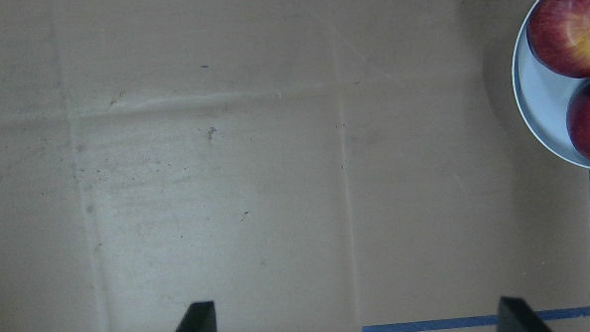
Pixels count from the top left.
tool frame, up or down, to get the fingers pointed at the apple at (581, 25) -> Go up.
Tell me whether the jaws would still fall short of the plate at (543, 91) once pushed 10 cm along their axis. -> yep
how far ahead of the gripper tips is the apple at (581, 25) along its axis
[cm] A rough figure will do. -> About 20 cm along the axis.
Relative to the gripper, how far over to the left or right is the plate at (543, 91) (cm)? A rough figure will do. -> 19 cm to the right or so.
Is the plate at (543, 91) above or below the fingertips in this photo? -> In the photo, the plate at (543, 91) is above the fingertips.
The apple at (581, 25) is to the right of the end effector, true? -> yep
